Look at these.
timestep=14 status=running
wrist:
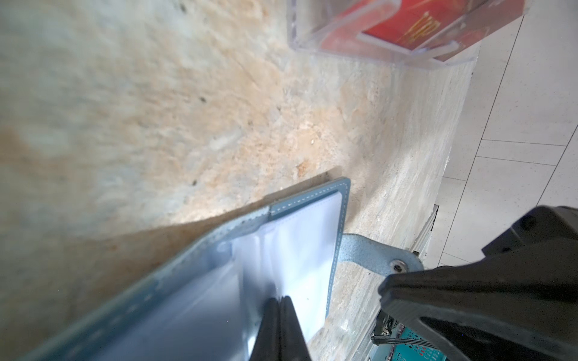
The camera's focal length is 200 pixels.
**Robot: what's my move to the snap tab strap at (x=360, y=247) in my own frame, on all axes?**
Estimate: 50 mm to the right, 7 mm up and 31 mm forward.

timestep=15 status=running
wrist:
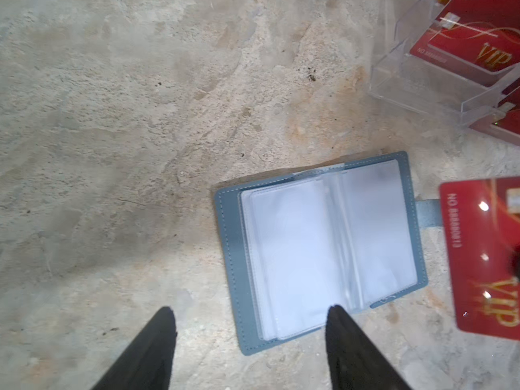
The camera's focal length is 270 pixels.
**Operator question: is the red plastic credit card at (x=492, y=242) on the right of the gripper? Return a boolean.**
True

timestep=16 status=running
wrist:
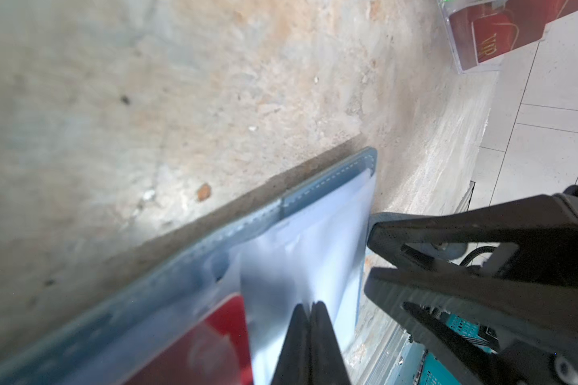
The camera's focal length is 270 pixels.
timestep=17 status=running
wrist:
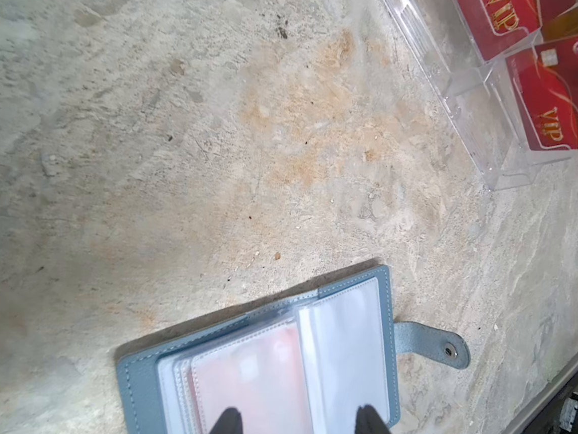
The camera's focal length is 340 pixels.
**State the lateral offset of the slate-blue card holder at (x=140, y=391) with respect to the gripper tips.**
Looks like 63 mm to the left.

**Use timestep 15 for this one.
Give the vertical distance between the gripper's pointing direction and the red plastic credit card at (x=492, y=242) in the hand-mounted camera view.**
Moving 9 mm up aligns it.

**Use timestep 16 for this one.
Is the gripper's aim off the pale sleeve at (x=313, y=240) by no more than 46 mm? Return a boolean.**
True

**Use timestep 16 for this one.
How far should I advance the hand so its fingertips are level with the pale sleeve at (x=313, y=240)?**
I'd say 15 mm.

